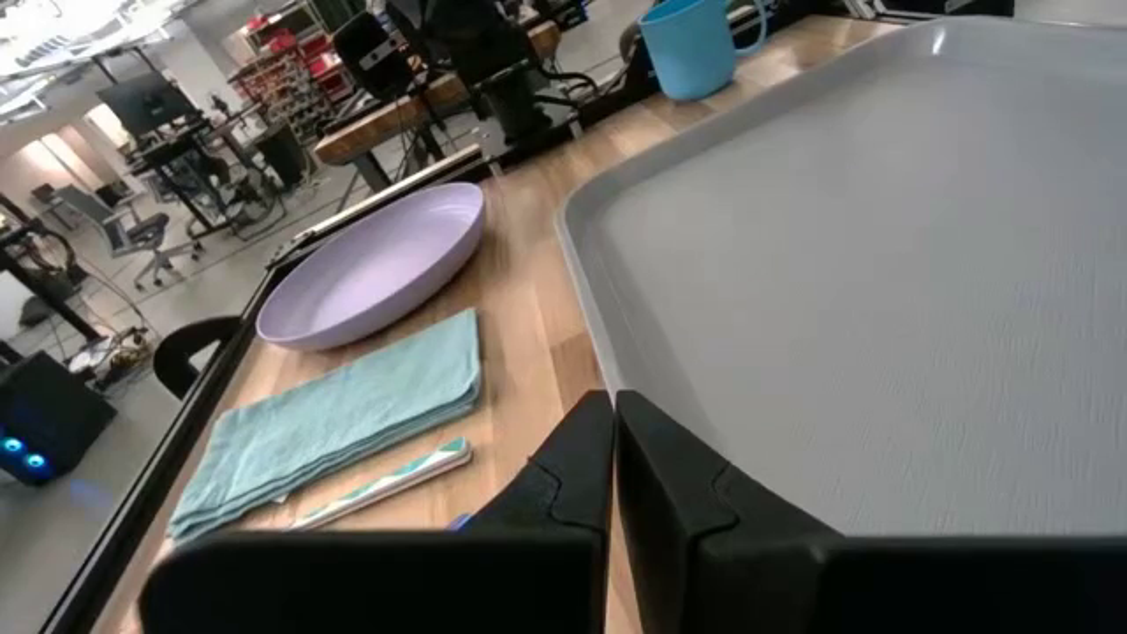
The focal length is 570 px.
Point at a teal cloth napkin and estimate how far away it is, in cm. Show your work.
Pixel: (287, 439)
Endpoints: (189, 484), (478, 353)
Span in the image = √((478 - 189)² + (484 - 353)²) = 317 px
Physical span ≈ 23.3 cm
Distance from the camera = focal length × physical span / span in the image = 570 × 23.3 / 317 = 41.9 cm
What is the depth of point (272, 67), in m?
4.785
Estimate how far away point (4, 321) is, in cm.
408.0
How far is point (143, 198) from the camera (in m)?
4.690
